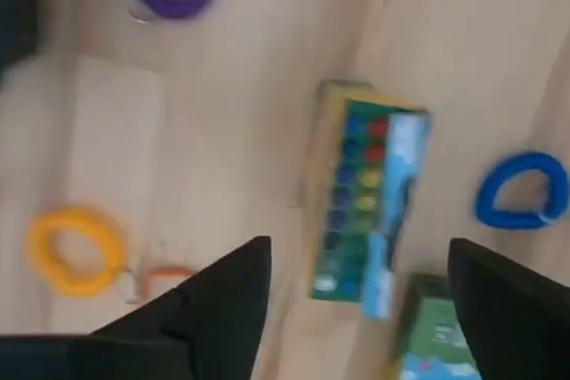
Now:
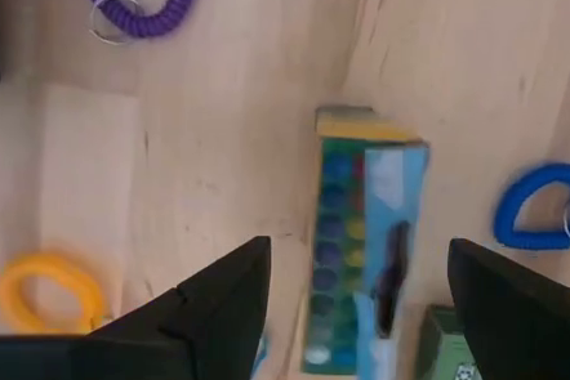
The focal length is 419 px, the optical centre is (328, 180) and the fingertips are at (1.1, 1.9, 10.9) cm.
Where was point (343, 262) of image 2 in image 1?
[354, 205]
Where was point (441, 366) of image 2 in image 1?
[421, 326]
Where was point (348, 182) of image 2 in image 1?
[365, 139]
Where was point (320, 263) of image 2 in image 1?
[335, 204]
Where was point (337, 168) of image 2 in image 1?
[355, 126]
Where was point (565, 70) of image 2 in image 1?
[546, 69]
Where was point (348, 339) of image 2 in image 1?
[354, 271]
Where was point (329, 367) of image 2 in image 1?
[335, 295]
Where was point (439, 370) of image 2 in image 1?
[418, 330]
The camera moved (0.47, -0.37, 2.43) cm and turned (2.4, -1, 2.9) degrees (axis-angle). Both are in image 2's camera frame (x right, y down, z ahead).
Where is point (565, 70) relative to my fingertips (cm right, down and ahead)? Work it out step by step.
Match in image 1: (546, 69)
Lens distortion: small
With the camera's turn undone = (546, 69) rotated by (-2.4, 1, -2.9) degrees = (548, 76)
Parallax in x = 548 - 565 = -17 px
Pixels from centre = 548 - 328 = 220 px
Depth = (focal length · move right - pixels from centre · move ahead) / parallax = (419 · 0.47 - 220 · 2.43) / (-17) = (196.93 - 534.6) / (-17) = -337.67 / (-17) = 19.9 cm
Right of the camera ≈ 11.4 cm
Down from the camera ≈ -5.3 cm
Offset = (right, down, depth) - fingertips = (11.4, -5.3, 19.9) - (1.1, 1.9, 10.9) = (10.3, -7.2, 9.0) cm
Between the fingers? no
